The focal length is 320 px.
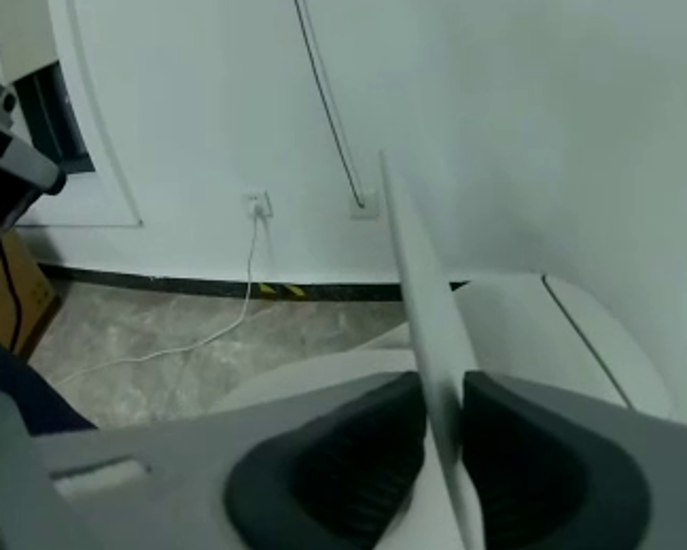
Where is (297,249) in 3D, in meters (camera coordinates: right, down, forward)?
(-0.158, -0.086, 1.144)

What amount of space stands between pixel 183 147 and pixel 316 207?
1.514 ft

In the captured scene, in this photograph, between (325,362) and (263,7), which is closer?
(325,362)

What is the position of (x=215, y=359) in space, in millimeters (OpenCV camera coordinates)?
(-453, 298, 1163)

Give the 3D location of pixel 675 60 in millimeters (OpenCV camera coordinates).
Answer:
(525, -344, 261)

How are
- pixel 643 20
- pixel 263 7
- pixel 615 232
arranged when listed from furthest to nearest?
pixel 263 7, pixel 615 232, pixel 643 20

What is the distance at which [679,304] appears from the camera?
13.78 inches

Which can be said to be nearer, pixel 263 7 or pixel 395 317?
pixel 263 7

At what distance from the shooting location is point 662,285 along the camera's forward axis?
1.283 ft

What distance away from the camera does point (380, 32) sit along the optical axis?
62.9 cm

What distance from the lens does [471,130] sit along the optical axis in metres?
0.743

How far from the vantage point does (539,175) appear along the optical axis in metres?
0.780

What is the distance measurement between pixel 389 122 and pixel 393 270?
53.1 cm

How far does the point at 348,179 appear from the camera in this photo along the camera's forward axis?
0.923 m

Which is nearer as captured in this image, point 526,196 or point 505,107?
point 505,107

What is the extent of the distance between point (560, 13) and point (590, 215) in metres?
0.522

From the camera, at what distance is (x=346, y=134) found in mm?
829

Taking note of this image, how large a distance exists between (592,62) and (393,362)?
0.824 m

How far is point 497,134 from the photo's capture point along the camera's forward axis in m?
0.733

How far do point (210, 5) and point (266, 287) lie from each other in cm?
93.5

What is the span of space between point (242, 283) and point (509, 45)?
1201mm

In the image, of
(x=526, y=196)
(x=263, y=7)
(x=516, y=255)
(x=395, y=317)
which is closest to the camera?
(x=263, y=7)

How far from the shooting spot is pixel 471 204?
2.947 feet
